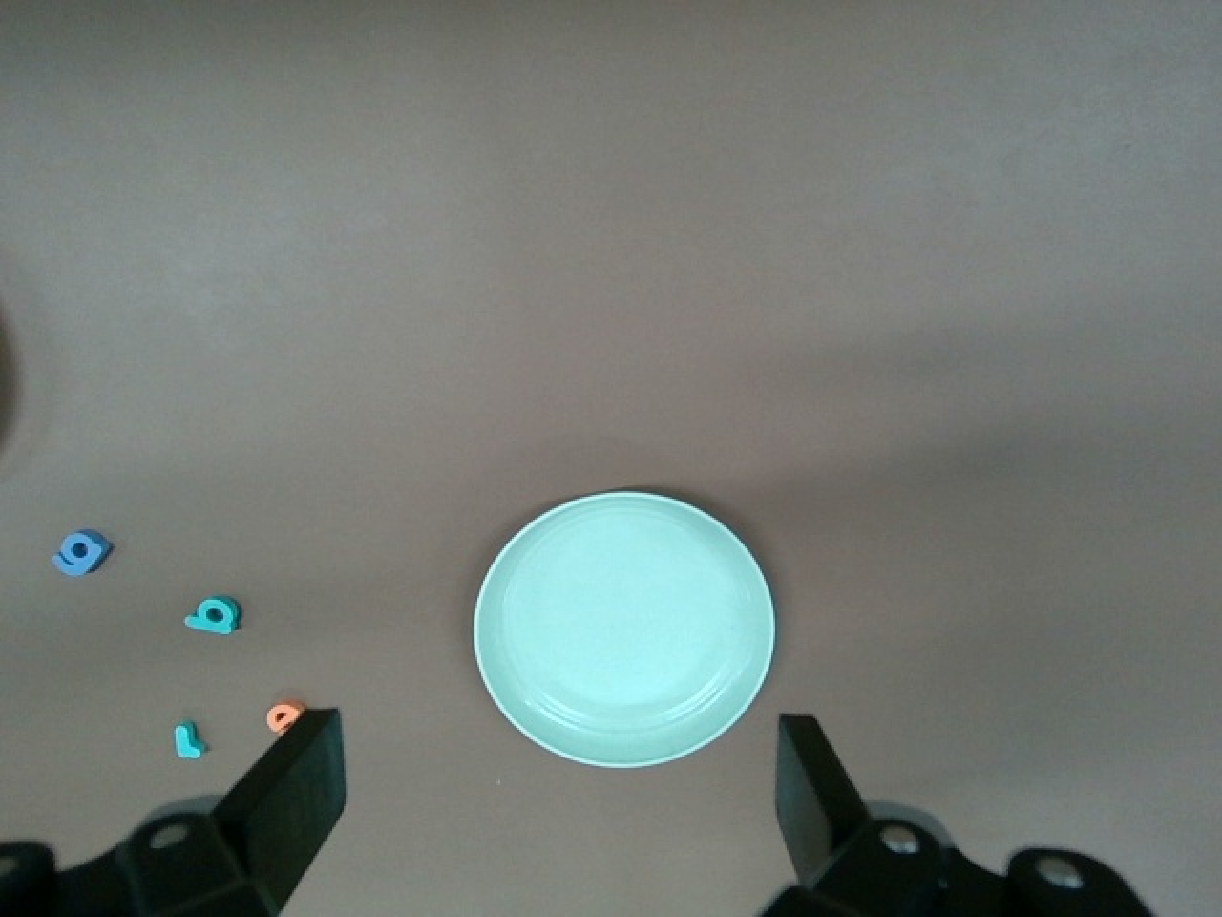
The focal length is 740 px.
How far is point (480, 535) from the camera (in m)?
0.50
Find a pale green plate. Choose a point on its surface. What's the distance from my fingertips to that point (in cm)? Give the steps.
Where the fingertips would meet: pixel (567, 730), depth ≈ 16.4 cm
Pale green plate: pixel (625, 629), depth ≈ 51.1 cm
Ahead = object depth - fingertip depth = 51.1 - 16.4 = 34.7 cm
Right of the fingertips ≈ 1.7 cm
Down from the fingertips ≈ 5.6 cm
Straight-line distance = sqrt(ahead^2 + right^2 + down^2) = sqrt(34.7^2 + 1.7^2 + 5.6^2) = 35.2 cm
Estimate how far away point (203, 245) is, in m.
0.45
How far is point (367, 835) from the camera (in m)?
0.56
